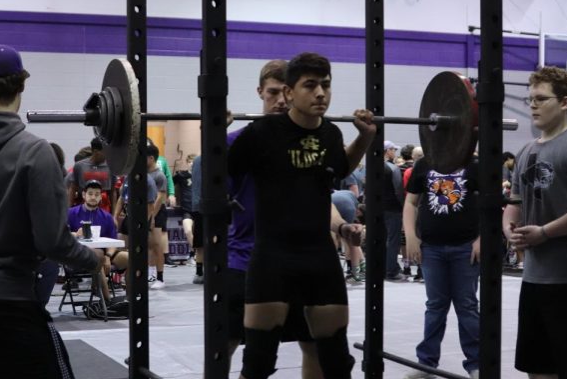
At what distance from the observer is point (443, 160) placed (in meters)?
3.77

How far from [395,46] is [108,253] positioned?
777 centimetres

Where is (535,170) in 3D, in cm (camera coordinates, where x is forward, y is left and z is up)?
(385, -100, 8)

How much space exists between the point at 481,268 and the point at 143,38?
154cm

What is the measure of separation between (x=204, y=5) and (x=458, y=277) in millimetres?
2846

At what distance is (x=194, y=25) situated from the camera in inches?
523

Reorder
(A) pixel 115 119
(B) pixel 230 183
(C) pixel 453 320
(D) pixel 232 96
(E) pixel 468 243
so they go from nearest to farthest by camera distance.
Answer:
(A) pixel 115 119 < (B) pixel 230 183 < (E) pixel 468 243 < (C) pixel 453 320 < (D) pixel 232 96

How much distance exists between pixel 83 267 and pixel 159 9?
35.2ft

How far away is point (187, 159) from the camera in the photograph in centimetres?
1297

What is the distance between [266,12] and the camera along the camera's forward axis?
13867 millimetres

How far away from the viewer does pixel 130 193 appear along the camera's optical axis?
12.0 ft

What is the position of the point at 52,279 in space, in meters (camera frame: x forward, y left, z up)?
(6.45, 1.56, -0.61)

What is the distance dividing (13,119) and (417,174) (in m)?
2.99

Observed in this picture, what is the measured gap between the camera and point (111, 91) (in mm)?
3299

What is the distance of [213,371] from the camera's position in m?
2.94

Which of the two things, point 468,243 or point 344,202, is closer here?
point 468,243

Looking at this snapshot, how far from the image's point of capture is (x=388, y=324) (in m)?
7.36

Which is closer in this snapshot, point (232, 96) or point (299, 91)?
point (299, 91)

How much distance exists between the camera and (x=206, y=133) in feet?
9.58

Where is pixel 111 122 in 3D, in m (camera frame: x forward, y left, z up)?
(3.26, 0.59, 0.23)

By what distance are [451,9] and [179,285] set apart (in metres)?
7.48

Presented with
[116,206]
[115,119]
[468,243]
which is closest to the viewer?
[115,119]

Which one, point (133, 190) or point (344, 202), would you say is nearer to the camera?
point (133, 190)
